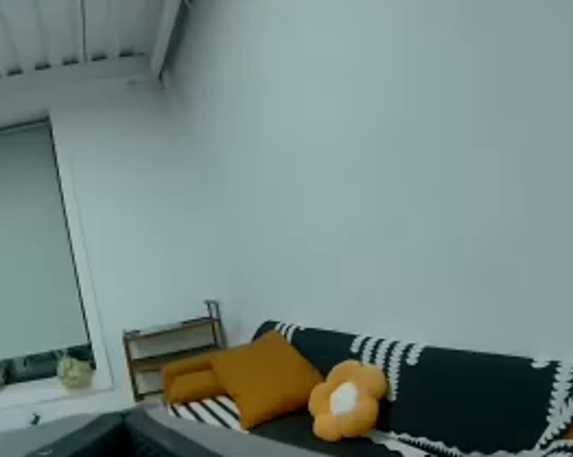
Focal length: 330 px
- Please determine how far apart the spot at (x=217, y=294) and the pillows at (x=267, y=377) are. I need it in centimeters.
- about 125.3 cm
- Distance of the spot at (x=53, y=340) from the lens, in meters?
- about 2.015 m
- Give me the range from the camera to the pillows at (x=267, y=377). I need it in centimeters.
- about 141.5 cm
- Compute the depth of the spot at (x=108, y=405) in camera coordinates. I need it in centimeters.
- about 201.5 cm
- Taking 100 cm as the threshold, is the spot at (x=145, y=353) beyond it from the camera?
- yes
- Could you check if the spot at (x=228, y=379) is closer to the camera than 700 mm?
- no
